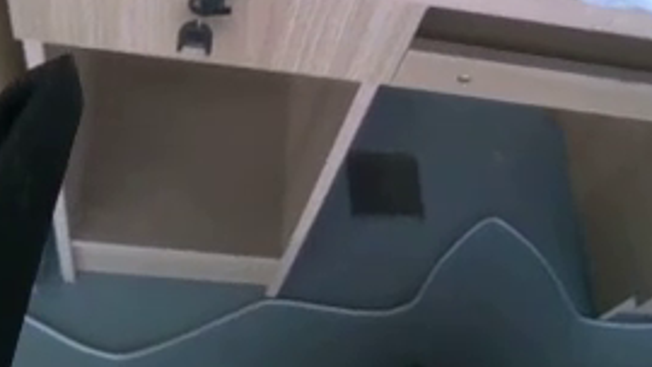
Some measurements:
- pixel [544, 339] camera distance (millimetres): 1195
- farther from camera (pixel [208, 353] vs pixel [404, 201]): pixel [404, 201]
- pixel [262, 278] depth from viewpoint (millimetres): 1088
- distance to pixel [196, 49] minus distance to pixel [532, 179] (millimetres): -750
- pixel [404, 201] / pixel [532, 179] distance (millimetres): 236
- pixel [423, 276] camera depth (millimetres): 1197
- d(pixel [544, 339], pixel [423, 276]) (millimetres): 197
